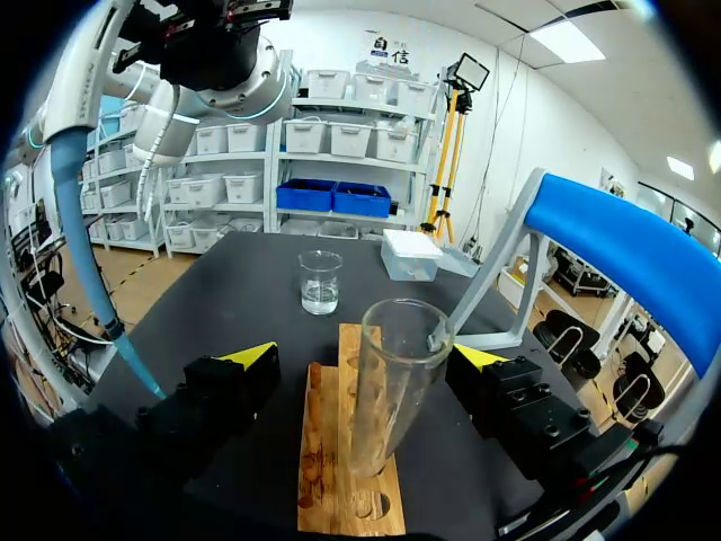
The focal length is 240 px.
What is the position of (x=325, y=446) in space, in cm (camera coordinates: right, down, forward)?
(-3.7, 16.7, 16.7)

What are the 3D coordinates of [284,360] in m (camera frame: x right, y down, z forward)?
(-0.102, 0.122, 0.270)

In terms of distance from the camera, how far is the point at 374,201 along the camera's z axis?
1662 millimetres

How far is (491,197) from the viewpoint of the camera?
7.539 ft

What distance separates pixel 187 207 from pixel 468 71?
7.904ft

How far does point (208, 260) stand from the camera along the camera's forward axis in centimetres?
44.8

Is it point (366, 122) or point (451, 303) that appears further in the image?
point (366, 122)

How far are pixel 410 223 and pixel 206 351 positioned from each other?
5.802 ft

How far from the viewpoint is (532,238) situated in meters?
0.254

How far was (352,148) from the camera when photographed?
1490 millimetres

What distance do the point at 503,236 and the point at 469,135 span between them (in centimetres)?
231.2

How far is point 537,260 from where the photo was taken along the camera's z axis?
254mm

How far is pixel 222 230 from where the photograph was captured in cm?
168.7

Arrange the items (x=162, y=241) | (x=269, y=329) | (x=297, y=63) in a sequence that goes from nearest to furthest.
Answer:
(x=269, y=329) → (x=297, y=63) → (x=162, y=241)

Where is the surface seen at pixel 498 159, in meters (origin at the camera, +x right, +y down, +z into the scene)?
(1.442, -1.125, 2.106)

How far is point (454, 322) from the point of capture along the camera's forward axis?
0.293 metres

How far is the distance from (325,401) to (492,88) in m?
2.868

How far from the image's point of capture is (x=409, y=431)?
0.656ft

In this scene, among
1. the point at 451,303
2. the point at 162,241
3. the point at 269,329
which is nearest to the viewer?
the point at 269,329

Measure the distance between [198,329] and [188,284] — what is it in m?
0.137

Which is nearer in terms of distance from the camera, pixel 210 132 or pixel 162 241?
pixel 210 132

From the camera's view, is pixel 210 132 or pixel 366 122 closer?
pixel 210 132

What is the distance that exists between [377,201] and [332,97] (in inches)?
33.17
